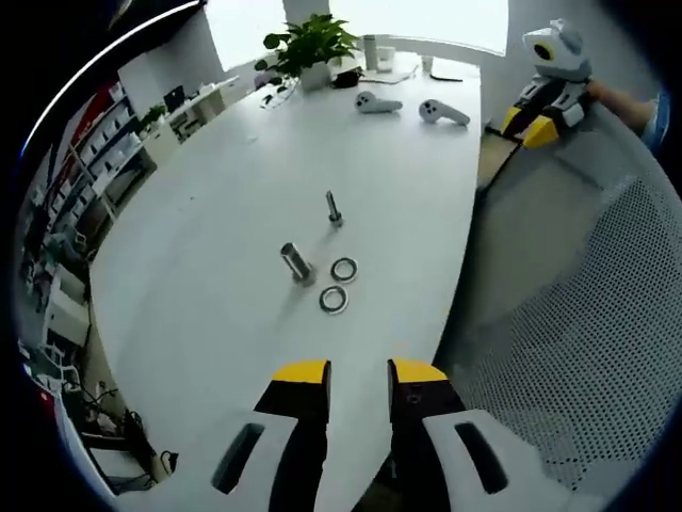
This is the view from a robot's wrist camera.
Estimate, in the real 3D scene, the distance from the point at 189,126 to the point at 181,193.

4.198 m.

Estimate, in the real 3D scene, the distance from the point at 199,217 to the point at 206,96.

2.898 m.

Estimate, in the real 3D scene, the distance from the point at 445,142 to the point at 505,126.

0.253 m.

